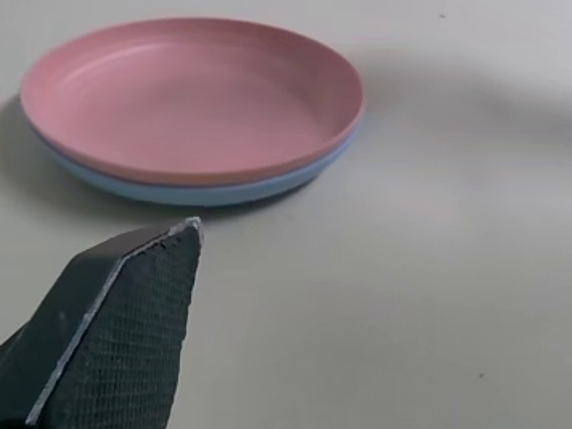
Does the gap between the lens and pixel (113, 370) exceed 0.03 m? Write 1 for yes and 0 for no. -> 1
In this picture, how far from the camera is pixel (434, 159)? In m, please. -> around 0.375 m
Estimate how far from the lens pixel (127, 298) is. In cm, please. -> around 7.8 cm
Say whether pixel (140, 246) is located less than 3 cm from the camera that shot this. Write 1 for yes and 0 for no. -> 0
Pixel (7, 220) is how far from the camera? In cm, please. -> around 32.2 cm
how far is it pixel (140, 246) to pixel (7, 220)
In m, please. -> around 0.265 m
